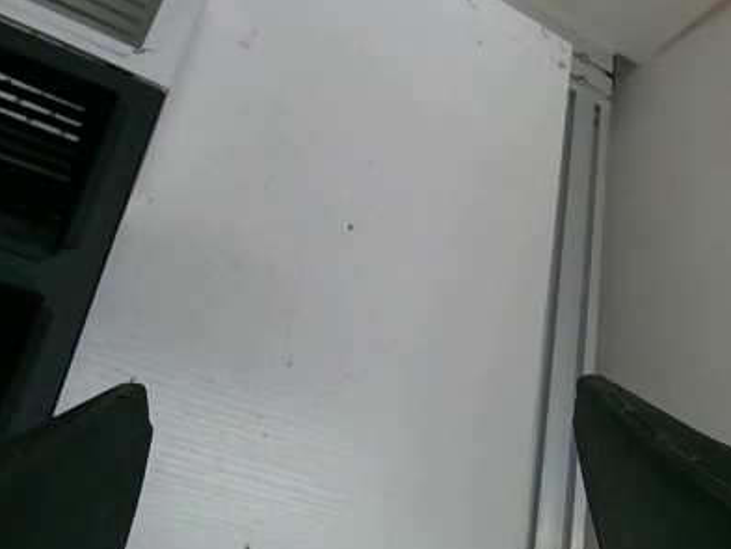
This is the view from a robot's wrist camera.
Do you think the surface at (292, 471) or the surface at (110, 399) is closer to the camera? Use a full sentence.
Of the surface at (292, 471) and the surface at (110, 399), the shallower in depth is the surface at (110, 399).
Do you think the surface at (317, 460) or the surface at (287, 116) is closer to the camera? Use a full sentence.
Of the surface at (317, 460) and the surface at (287, 116), the shallower in depth is the surface at (317, 460).
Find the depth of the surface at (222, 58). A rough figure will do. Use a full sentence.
The distance between the camera and the surface at (222, 58) comes out to 491 mm.
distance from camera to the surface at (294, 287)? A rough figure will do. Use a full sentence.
The distance between the lens and the surface at (294, 287) is 452 mm.
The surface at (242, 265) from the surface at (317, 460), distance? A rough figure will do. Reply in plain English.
Straight-line distance, the surface at (242, 265) to the surface at (317, 460): 123 mm.
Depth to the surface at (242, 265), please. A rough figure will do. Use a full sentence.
Seen from the camera, the surface at (242, 265) lies at a depth of 442 mm.
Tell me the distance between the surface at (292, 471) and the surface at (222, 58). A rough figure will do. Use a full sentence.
Between the surface at (292, 471) and the surface at (222, 58), the distance is 270 mm.
